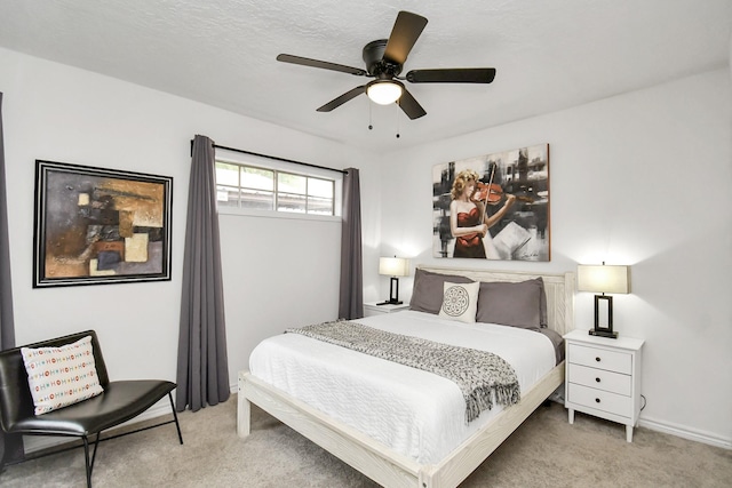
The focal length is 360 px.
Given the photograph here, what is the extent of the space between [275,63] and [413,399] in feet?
7.64

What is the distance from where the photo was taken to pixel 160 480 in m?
2.12

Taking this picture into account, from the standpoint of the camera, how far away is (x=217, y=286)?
10.6ft

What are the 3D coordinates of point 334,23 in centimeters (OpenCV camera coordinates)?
(-18, -126, 209)

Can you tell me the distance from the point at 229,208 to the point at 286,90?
1.20 metres

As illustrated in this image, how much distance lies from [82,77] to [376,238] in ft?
10.9

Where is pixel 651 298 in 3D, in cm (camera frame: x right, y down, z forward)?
(223, 43, 285)

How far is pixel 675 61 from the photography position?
2494mm

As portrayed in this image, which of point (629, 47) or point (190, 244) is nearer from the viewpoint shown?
point (629, 47)

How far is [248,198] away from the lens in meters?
3.70

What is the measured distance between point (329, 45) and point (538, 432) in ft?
10.1

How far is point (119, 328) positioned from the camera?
282 centimetres

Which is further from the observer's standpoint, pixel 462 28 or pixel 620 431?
pixel 620 431

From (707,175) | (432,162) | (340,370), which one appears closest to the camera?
(340,370)

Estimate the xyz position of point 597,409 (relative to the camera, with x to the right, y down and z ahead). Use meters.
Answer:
(1.73, 1.24, 2.72)

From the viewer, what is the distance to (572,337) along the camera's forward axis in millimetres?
2875

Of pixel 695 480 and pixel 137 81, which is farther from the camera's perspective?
pixel 137 81

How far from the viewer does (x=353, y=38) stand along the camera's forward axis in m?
2.23

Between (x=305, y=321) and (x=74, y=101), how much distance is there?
2.76m

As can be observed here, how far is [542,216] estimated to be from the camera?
11.2 ft

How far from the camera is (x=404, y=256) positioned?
4625mm

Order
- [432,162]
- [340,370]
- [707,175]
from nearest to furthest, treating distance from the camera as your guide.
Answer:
[340,370] → [707,175] → [432,162]

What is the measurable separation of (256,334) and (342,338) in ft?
4.53
